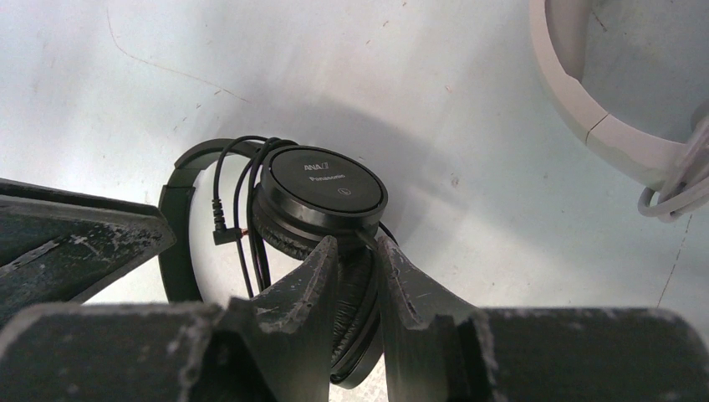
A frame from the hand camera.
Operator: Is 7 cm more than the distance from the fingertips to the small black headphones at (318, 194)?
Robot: yes
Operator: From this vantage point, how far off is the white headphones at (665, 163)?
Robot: 12.5 cm
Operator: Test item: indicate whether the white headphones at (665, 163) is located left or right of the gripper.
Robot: right
